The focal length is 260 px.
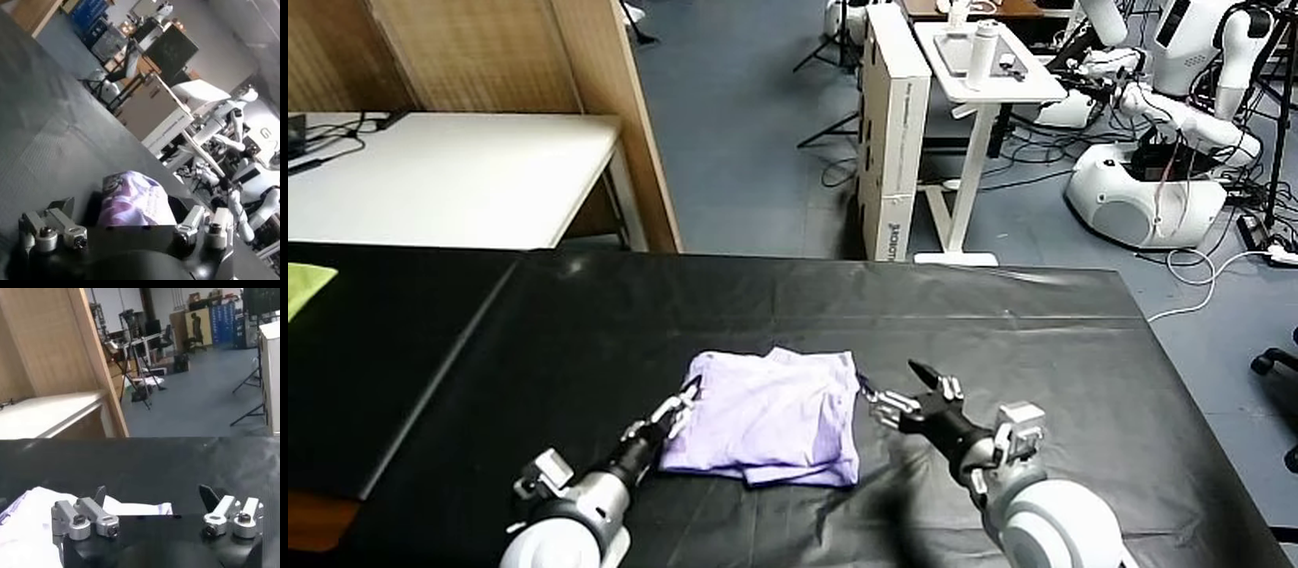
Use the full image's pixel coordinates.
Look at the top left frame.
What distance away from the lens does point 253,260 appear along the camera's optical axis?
654mm

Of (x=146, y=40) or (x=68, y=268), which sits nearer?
(x=68, y=268)

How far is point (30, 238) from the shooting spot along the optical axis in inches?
6.47

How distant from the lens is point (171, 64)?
6.936 feet

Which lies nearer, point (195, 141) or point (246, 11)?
point (195, 141)

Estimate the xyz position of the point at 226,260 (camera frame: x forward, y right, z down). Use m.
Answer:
(0.158, 0.051, 0.072)

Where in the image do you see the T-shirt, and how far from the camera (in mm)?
(135, 204), 233 mm

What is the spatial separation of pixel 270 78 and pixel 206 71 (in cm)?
155.9

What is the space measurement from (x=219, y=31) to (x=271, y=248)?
5.301 m

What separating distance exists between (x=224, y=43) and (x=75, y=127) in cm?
721.8

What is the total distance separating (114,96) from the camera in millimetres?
3709

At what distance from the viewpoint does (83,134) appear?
1.158 ft

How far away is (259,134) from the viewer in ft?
22.563

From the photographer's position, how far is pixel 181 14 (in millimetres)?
6756

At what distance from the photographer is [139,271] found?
125mm

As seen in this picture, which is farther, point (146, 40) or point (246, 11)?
point (246, 11)

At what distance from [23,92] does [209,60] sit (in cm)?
715.1

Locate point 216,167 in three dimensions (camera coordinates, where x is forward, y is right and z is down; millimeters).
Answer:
(1486, 424, 155)
